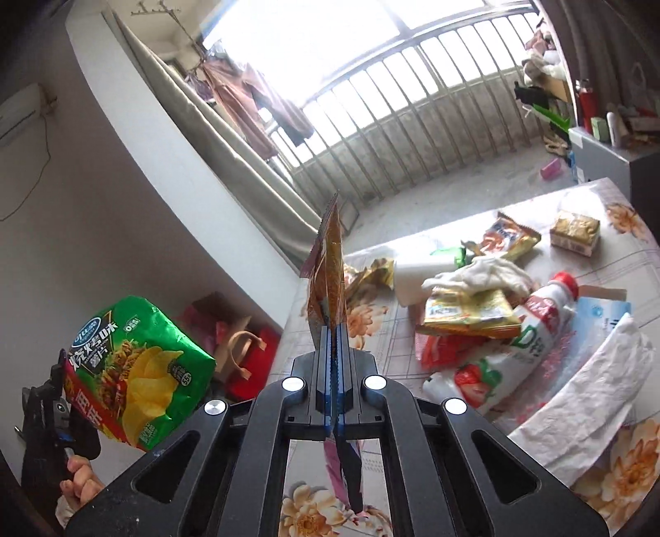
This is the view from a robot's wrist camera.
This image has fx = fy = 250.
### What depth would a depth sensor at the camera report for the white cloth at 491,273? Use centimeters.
24 cm.

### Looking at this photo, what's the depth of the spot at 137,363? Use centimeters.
22 cm.

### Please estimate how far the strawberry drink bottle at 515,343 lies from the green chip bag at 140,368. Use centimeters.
39 cm.

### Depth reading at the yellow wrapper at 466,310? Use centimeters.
21 cm.

